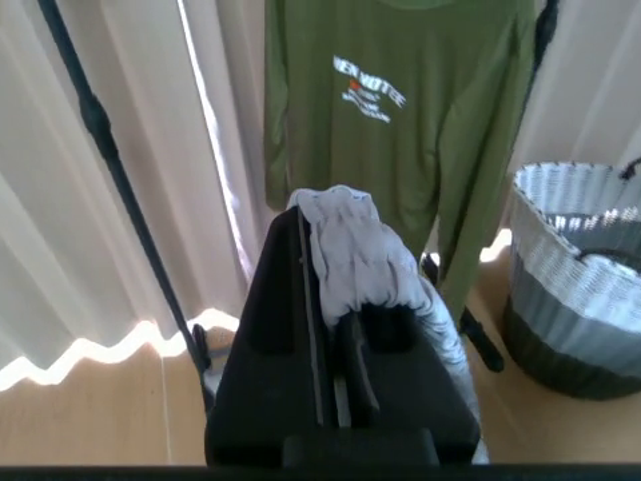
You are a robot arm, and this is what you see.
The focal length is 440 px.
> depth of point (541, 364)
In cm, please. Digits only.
110.1
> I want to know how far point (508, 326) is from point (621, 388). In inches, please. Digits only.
10.3
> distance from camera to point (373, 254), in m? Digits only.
0.102
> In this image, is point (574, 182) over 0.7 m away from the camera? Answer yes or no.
Yes
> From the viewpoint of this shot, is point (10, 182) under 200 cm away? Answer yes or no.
Yes
